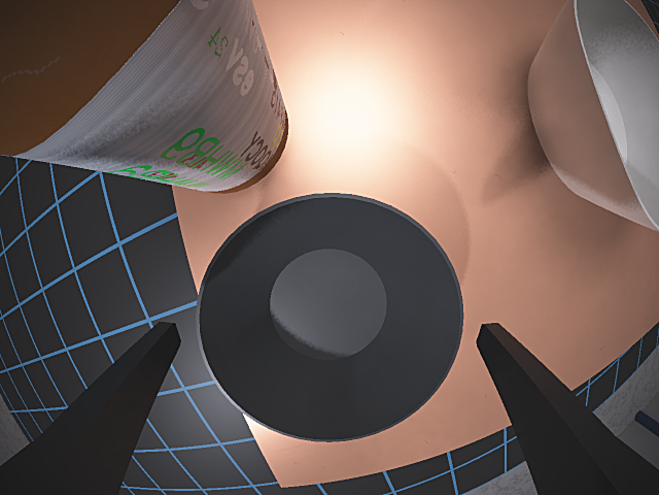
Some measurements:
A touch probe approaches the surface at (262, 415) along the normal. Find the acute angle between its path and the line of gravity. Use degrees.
62°
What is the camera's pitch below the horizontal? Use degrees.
84°
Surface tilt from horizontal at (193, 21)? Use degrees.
90°
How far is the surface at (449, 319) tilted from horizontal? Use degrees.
62°
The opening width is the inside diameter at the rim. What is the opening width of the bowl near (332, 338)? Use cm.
10.2 cm
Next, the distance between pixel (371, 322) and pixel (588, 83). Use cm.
15.4 cm
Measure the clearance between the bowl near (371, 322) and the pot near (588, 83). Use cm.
9.0 cm
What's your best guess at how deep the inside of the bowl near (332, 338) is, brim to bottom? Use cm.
3.8 cm
